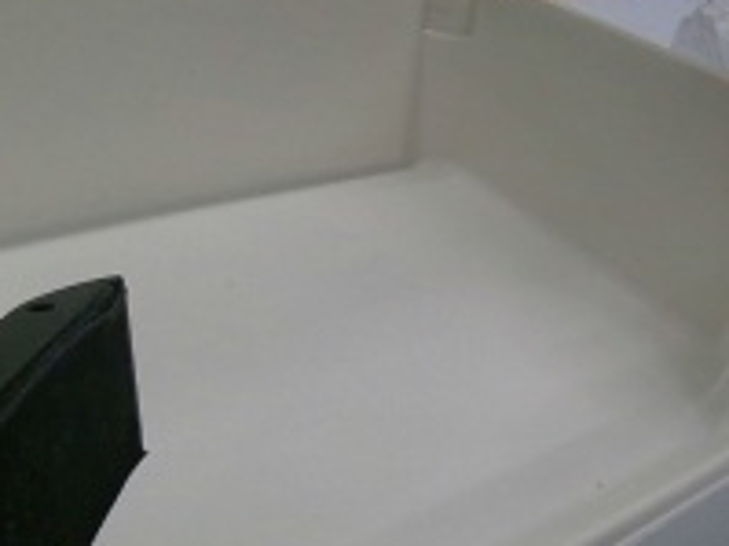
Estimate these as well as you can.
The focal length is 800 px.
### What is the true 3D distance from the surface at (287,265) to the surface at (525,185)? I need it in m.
0.102 meters.

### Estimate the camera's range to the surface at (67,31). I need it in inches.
9.8 inches.

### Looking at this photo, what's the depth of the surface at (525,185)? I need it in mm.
310 millimeters.

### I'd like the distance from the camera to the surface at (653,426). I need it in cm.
22.2 centimeters.

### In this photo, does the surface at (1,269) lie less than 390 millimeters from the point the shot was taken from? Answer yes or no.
Yes.

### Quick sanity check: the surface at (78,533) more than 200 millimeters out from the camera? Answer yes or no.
No.

